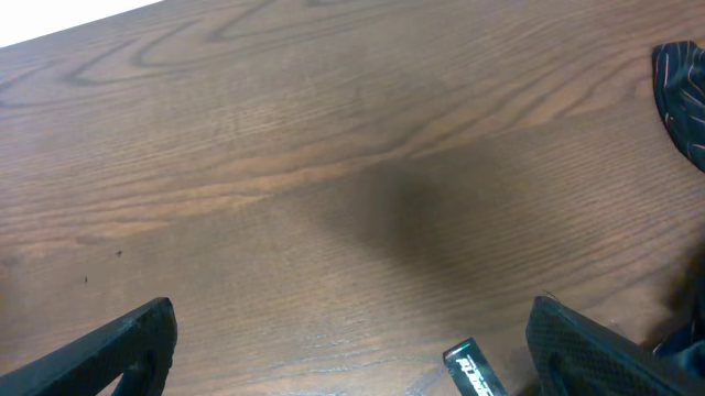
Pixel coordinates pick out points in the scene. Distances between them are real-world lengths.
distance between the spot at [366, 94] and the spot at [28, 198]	39 centimetres
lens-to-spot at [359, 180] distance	34 centimetres
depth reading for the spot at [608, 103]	34 centimetres
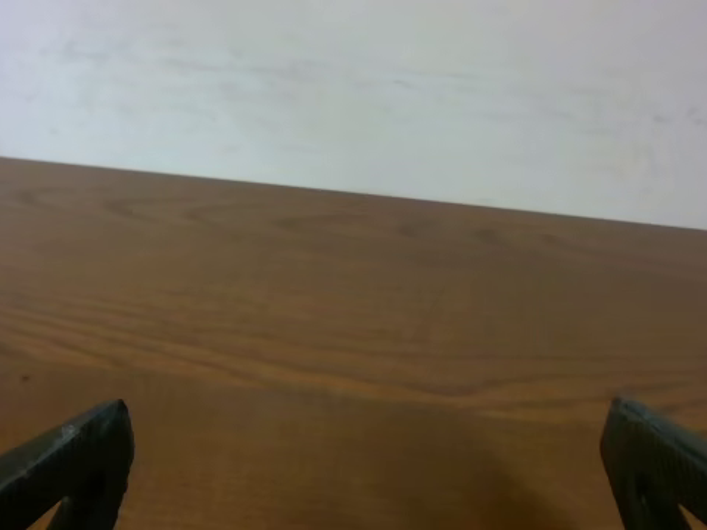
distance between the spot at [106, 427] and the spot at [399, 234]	45 centimetres
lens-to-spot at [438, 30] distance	51 centimetres
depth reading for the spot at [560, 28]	50 centimetres
